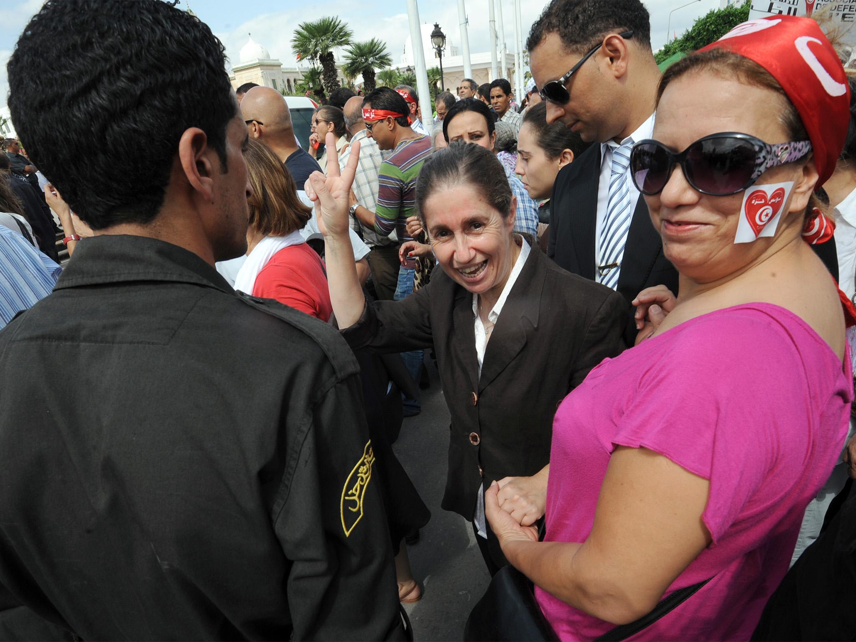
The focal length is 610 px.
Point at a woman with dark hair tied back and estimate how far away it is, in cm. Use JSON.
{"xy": [478, 322], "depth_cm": 116.1}
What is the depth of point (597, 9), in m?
1.240
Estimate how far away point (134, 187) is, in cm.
60.4
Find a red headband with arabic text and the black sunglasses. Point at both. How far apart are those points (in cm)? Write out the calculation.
Red headband with arabic text: at (801, 77), depth ≈ 63.1 cm
Black sunglasses: at (710, 163), depth ≈ 66.1 cm
Difference in the image plane ≈ 11.3 cm
Depth difference = 66.1 - 63.1 = 3.0 cm
Distance = √(difference in the image plane² + depth difference²) = √(11.3² + 3.0²) = 11.7 cm
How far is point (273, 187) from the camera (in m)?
1.300
